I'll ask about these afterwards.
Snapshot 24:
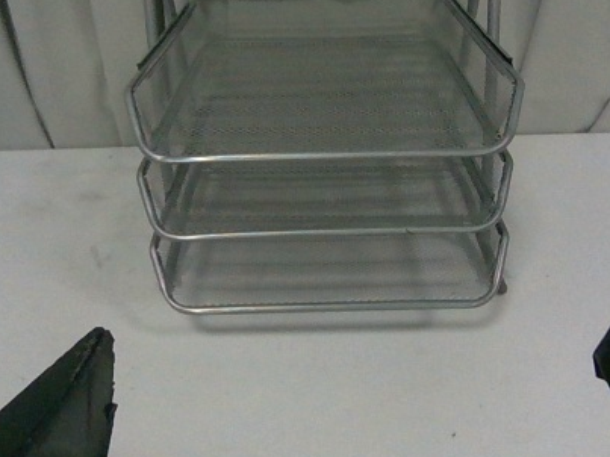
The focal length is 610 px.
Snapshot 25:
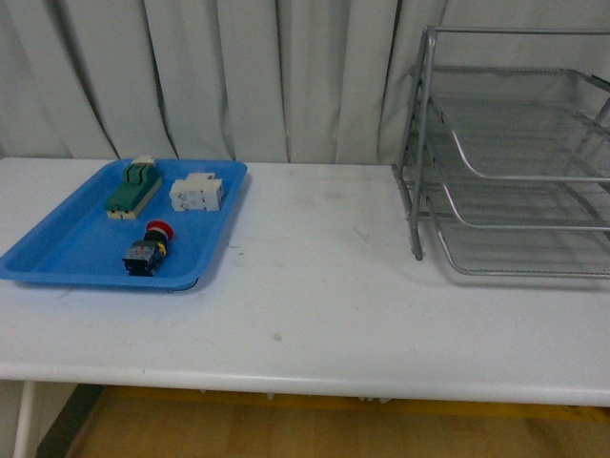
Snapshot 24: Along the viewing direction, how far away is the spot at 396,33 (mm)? 670
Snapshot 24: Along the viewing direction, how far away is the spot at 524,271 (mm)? 528
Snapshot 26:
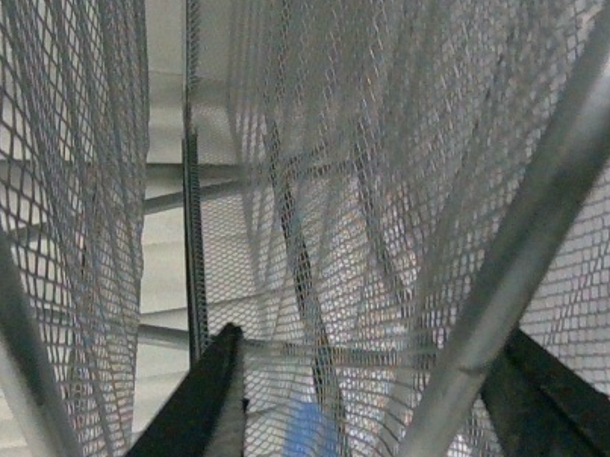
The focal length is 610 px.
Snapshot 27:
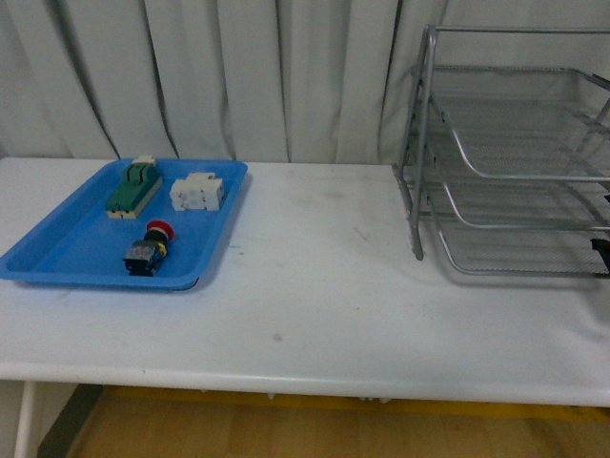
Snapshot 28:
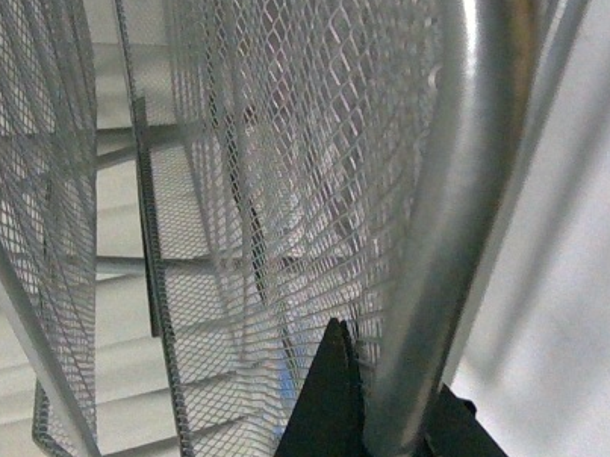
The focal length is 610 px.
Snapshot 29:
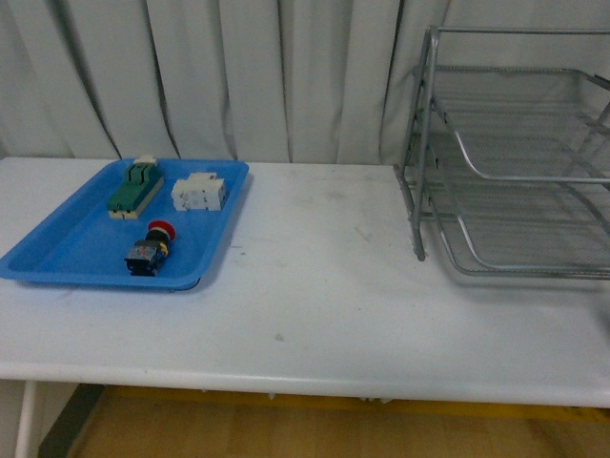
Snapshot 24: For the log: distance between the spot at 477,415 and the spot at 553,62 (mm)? 443
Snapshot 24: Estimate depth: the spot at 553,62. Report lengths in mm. 677
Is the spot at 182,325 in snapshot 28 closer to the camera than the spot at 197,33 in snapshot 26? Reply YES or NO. YES.
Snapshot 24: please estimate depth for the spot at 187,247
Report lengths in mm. 557
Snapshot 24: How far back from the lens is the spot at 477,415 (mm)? 408
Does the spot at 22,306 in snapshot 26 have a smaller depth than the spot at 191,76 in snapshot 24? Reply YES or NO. YES.
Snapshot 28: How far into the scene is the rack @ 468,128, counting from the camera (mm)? 68
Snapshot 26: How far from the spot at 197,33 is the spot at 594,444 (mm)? 318
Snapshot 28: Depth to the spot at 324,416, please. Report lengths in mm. 74
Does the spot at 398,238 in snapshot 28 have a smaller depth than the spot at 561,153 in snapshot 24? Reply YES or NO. YES.
